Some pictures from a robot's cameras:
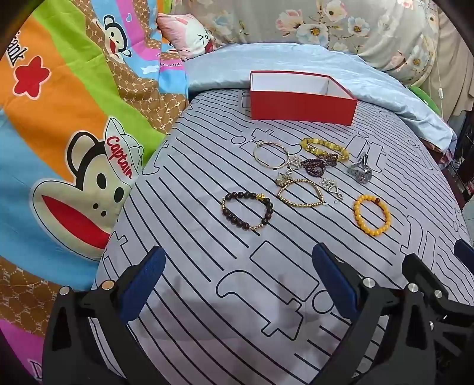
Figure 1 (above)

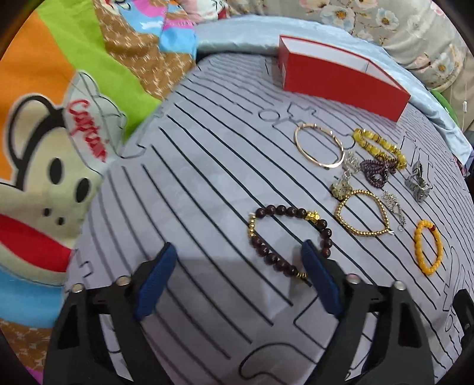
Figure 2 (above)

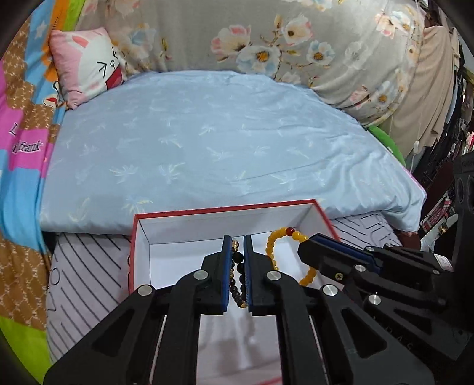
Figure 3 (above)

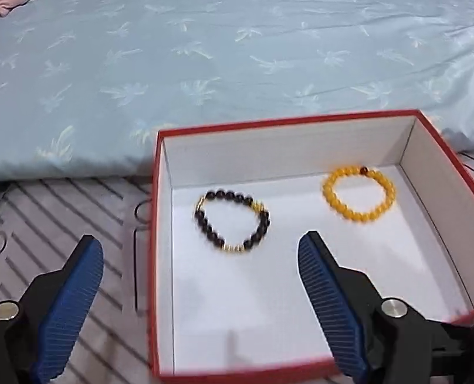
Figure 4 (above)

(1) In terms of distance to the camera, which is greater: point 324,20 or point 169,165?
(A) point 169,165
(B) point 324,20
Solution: (B)
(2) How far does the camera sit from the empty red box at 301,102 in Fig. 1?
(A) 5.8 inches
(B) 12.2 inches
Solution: (B)
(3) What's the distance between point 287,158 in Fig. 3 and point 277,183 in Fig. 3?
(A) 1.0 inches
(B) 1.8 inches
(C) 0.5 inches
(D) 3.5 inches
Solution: (D)
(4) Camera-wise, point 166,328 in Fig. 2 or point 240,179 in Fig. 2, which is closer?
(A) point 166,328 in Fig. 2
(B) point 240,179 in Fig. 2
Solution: (A)
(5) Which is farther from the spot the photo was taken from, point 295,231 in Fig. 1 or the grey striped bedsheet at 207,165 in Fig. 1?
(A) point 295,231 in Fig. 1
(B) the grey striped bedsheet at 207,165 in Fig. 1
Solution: (B)
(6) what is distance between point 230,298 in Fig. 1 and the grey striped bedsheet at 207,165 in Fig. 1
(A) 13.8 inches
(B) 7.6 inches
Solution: (B)
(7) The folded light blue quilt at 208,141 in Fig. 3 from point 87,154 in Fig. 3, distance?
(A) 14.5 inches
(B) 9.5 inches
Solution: (B)
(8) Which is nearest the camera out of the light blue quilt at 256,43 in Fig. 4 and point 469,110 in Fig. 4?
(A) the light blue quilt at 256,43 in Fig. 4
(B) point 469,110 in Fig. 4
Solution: (B)
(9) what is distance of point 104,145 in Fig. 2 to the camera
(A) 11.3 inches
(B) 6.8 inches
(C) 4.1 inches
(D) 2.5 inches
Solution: (B)
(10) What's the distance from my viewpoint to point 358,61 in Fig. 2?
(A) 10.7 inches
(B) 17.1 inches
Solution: (A)
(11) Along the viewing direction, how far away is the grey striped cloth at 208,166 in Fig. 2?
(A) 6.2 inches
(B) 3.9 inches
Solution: (A)
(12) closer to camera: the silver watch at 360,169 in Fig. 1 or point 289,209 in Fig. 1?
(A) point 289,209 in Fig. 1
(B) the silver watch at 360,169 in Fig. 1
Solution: (A)
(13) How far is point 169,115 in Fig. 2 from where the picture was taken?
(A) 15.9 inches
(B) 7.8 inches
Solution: (B)
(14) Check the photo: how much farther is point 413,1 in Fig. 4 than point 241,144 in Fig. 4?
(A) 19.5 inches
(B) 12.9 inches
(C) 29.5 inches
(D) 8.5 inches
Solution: (B)
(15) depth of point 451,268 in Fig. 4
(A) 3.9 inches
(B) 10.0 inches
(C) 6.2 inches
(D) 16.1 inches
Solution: (B)
